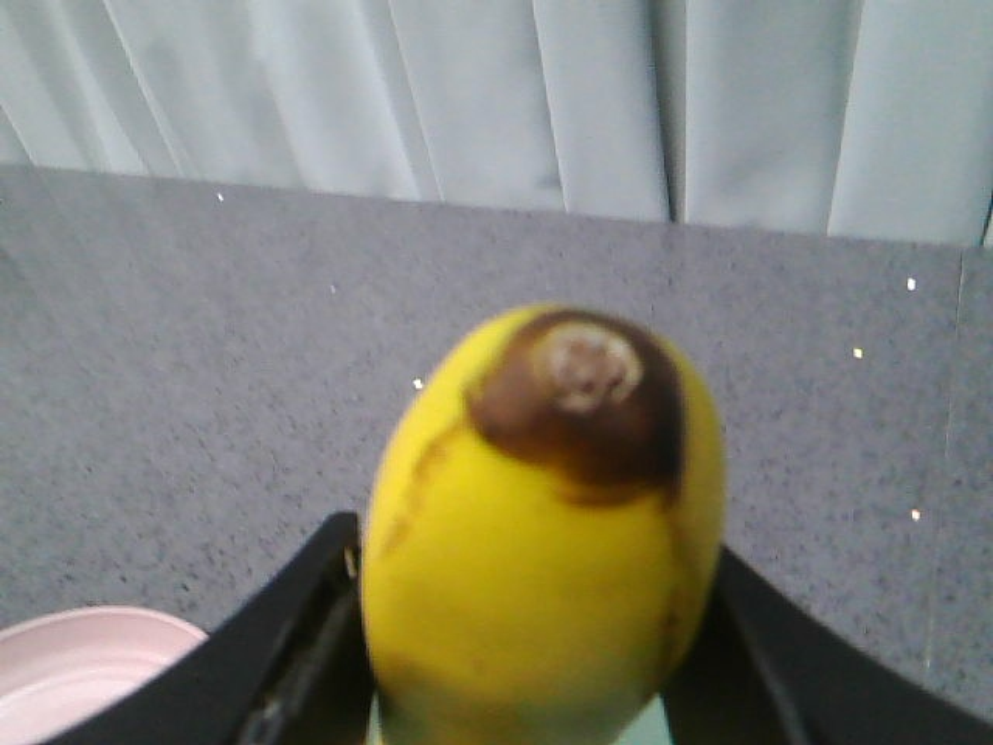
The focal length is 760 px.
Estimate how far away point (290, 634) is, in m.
0.079
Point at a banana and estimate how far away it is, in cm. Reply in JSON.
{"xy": [546, 511], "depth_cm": 6.6}
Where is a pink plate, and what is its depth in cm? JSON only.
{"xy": [70, 663], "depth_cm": 33.3}
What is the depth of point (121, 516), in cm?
42.0
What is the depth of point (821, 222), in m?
0.525
